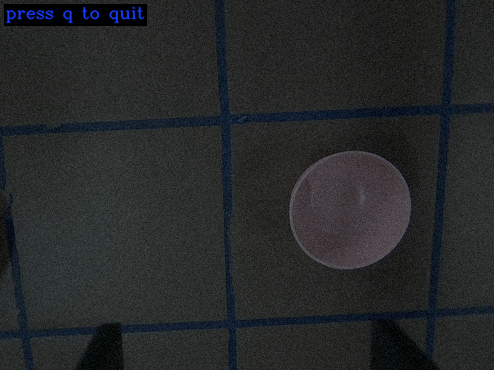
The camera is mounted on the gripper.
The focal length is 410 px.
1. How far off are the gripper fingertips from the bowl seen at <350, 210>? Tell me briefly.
The gap from the gripper tips to the bowl seen at <350, 210> is around 32.3 centimeters.
